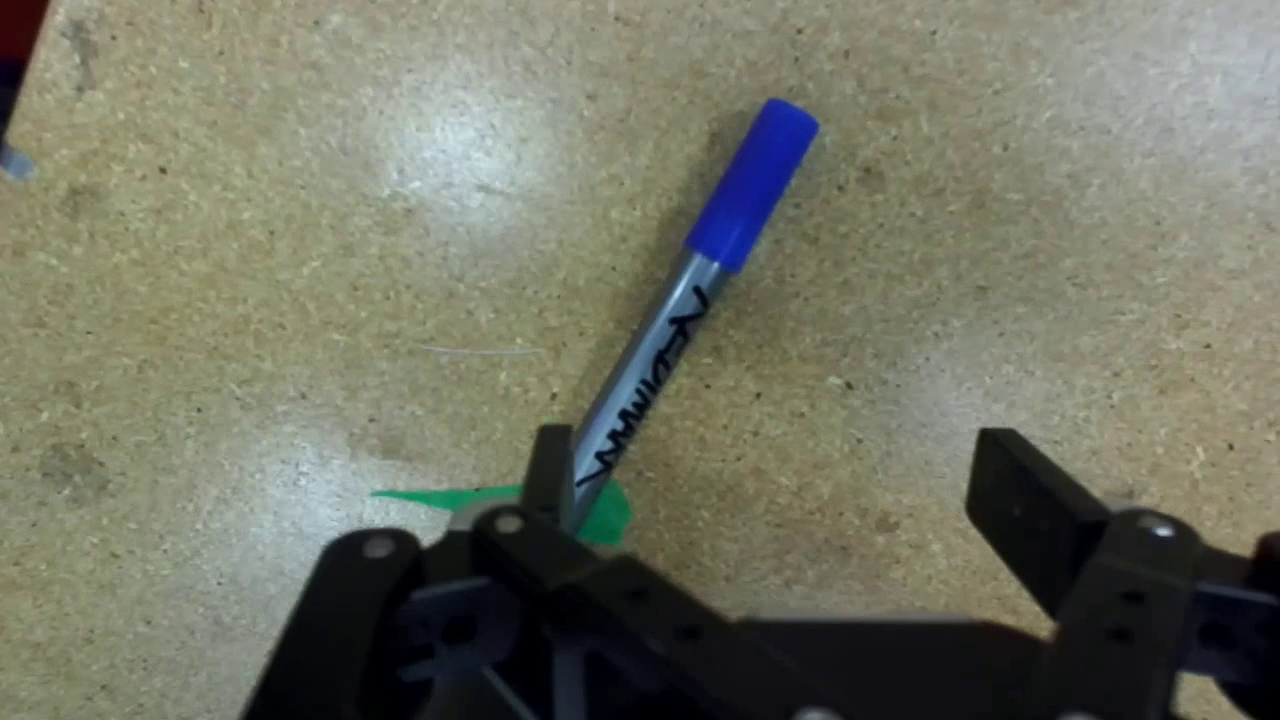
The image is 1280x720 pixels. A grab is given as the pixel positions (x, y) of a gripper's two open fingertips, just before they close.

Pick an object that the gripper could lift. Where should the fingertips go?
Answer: [[623, 268], [735, 331]]

